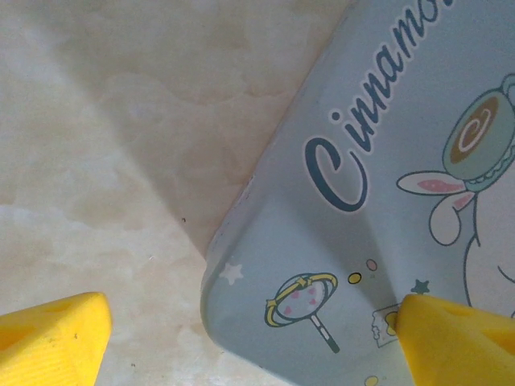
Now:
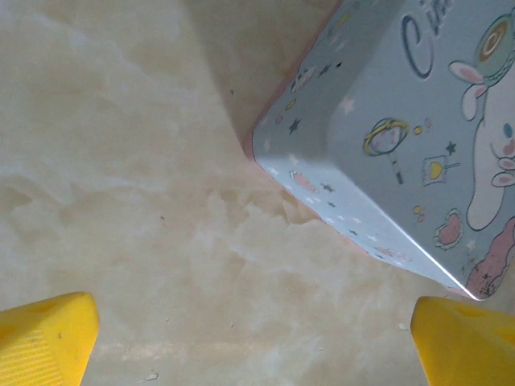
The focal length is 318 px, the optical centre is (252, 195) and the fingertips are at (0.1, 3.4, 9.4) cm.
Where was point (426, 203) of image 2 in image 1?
[385, 370]
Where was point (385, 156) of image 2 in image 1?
[304, 322]
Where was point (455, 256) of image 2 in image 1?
out of view
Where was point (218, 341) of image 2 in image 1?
out of view
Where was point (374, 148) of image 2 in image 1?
[283, 316]
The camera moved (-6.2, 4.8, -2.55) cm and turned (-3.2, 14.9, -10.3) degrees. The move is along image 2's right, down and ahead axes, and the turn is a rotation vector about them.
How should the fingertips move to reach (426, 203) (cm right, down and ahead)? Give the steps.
Match in image 1: (385, 370)
Lens distortion: small
Without the rotation = (385, 370) rotated by (3.2, -14.9, 10.3) degrees = (265, 350)
Parallax in x = 265 - 426 = -161 px
Pixels from centre = 265 - 252 = 13 px
Depth = (focal length * move right - pixels from centre * move ahead) / parallax = (318 * (-6.2) - 13 * (-2.55)) / (-161) = (-1971.6 - (-33.15)) / (-161) = -1938.45 / (-161) = 12.0 cm
Right of the camera = (x - centre x) * depth / focal length = (426 - 252) * 12.0 / 318 = 6.6 cm
Down from the camera = (y - centre y) * depth / focal length = (203 - 195) * 12.0 / 318 = 0.3 cm
Offset = (right, down, depth) - fingertips = (6.6, 0.3, 12.0) - (0.1, 3.4, 9.4) = (6.5, -3.1, 2.6) cm
Between the fingers? no
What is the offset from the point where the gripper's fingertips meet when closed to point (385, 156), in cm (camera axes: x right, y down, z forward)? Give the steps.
Match in image 1: (304, 322)
Lens distortion: small
Without the rotation = (304, 322) rotated by (3.2, -14.9, 10.3) degrees = (199, 302)
Parallax in x = 199 - 385 = -186 px
Pixels from centre = 199 - 252 = -53 px
Depth = (focal length * move right - pixels from centre * move ahead) / parallax = (318 * (-6.2) - (-53) * (-2.55)) / (-186) = (-1971.6 - 135.15) / (-186) = -2106.75 / (-186) = 11.3 cm
Right of the camera = (x - centre x) * depth / focal length = (385 - 252) * 11.3 / 318 = 4.7 cm
Down from the camera = (y - centre y) * depth / focal length = (156 - 195) * 11.3 / 318 = -1.4 cm
Offset = (right, down, depth) - fingertips = (4.7, -1.4, 11.3) - (0.1, 3.4, 9.4) = (4.6, -4.8, 1.9) cm
Between the fingers? no
